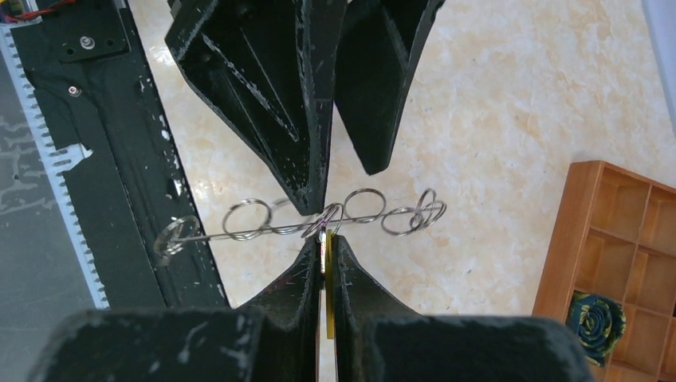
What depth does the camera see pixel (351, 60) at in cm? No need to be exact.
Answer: 16 cm
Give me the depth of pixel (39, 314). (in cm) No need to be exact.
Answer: 36 cm
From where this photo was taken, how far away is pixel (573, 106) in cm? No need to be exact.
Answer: 50 cm
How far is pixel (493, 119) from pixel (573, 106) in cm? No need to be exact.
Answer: 13 cm
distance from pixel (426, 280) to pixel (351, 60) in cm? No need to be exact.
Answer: 35 cm
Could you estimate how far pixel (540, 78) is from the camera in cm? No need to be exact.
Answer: 49 cm
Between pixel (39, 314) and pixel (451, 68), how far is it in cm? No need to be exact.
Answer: 56 cm
